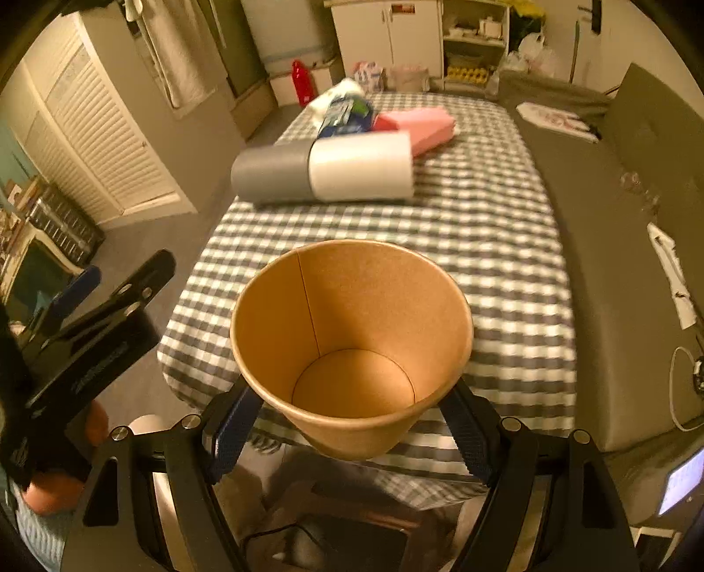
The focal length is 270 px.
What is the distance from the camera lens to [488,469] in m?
0.060

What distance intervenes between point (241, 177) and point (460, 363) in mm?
286

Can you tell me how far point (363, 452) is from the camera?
0.328ft

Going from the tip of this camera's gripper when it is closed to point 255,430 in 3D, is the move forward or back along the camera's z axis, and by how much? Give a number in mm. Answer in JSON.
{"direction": "forward", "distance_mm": 57}

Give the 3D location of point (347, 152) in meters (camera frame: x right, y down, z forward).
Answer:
(-0.005, -0.134, 0.230)

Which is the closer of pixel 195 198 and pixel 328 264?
pixel 328 264

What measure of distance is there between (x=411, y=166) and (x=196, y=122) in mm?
1377

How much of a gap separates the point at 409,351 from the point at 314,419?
0.263ft

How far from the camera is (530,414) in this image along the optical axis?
155 millimetres

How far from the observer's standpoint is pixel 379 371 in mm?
150

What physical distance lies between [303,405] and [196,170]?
4.611 ft

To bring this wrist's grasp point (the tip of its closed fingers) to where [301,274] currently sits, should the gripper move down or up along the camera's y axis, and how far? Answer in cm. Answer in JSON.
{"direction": "up", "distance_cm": 4.6}

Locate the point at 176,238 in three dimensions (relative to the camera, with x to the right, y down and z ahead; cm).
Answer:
(-86.6, -27.9, 111.4)

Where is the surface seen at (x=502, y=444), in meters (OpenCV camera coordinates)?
(0.048, 0.047, 0.067)

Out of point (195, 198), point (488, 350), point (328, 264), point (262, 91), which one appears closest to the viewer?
point (328, 264)

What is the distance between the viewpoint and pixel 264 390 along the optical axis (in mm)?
75

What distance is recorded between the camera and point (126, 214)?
4.066 ft

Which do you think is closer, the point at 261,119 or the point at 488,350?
the point at 488,350

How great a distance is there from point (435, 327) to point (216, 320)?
0.689 feet

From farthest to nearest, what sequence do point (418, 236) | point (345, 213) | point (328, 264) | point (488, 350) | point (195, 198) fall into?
point (195, 198), point (345, 213), point (418, 236), point (488, 350), point (328, 264)

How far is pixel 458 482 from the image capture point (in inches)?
5.89

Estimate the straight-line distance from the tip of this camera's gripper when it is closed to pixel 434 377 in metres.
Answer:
0.039

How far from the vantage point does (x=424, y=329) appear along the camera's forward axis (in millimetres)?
122

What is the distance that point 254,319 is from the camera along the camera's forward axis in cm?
10.4

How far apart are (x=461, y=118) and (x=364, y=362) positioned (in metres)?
0.423

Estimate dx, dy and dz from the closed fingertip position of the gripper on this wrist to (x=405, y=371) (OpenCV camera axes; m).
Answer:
(0.029, 0.006, 0.018)
